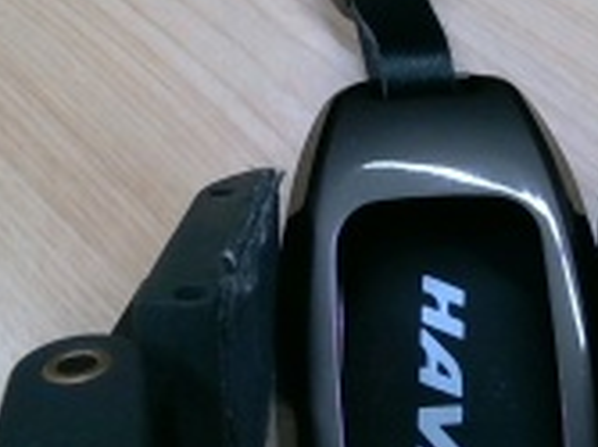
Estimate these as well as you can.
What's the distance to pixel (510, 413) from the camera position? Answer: 3.1 inches
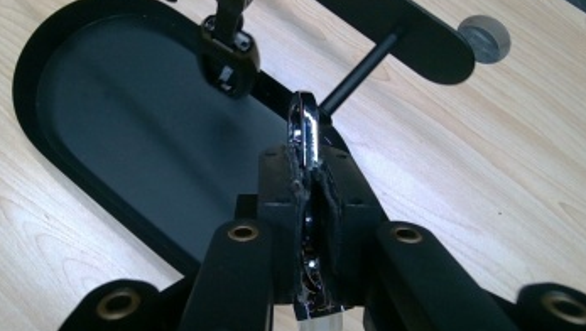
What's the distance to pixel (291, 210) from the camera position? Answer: 3.3 inches
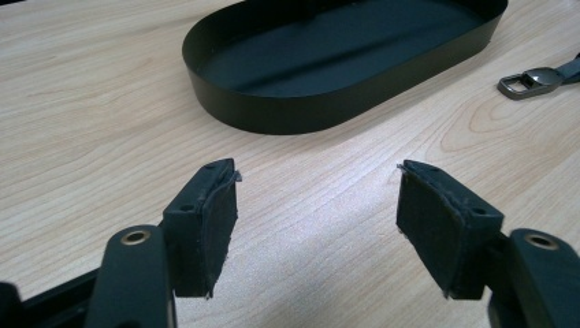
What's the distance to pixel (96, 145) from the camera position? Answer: 7.6 inches
